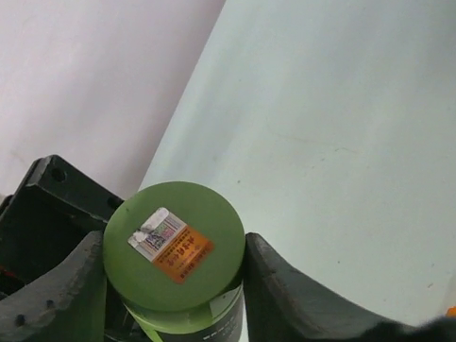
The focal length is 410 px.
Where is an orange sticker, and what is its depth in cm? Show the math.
Location: (178, 259)
Edges: (165, 273), (201, 234)
Span in the image = √((201 - 165)² + (273 - 234)²) = 53 px
Actual span ≈ 1.7 cm
Distance = focal length · actual span / span in the image = 410 · 1.7 / 53 = 13.2 cm
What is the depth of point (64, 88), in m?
0.693
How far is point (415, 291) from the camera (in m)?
0.356
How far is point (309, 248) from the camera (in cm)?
45.2
